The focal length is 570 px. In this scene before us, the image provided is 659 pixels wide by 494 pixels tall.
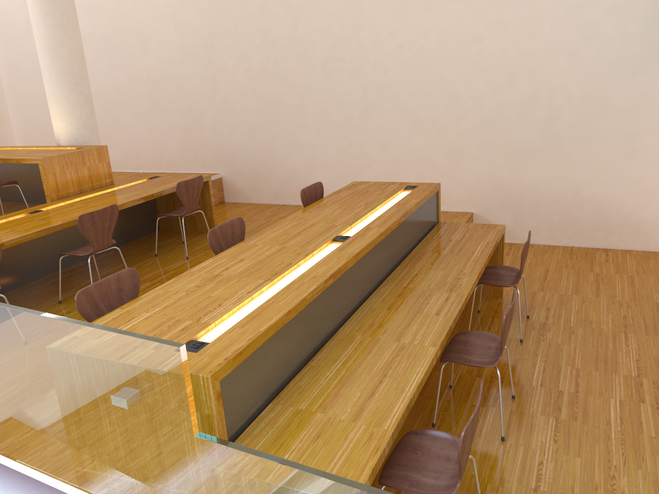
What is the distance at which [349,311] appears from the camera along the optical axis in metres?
3.05

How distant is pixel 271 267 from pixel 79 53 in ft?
13.3

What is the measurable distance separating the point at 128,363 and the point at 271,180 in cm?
519

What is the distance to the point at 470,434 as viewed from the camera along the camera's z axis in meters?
1.97

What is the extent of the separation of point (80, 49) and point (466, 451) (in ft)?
17.9

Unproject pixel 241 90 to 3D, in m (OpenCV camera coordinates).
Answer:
(-1.05, -1.85, 6.75)

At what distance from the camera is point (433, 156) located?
6041 millimetres

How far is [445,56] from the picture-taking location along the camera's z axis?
5685mm

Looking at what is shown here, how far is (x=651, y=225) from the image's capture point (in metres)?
5.38

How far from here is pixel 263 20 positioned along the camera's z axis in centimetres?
637

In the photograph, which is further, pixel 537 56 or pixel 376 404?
pixel 537 56

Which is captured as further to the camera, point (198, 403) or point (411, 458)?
point (411, 458)

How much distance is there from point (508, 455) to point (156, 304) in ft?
6.04

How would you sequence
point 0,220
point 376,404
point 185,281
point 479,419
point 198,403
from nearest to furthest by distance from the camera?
point 198,403 → point 376,404 → point 185,281 → point 479,419 → point 0,220

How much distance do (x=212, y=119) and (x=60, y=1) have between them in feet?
6.89

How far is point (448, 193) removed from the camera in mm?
6092

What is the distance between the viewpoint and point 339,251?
3.10m

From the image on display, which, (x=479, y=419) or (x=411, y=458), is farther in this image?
(x=479, y=419)

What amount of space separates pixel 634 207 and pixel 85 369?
201 inches

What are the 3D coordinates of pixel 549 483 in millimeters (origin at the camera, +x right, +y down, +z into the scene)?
(1005, 1078, 2602)

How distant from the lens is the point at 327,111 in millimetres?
6382

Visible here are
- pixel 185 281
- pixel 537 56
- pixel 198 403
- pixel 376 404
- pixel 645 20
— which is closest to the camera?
pixel 198 403

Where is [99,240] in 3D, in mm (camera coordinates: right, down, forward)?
(-1681, -45, 4170)
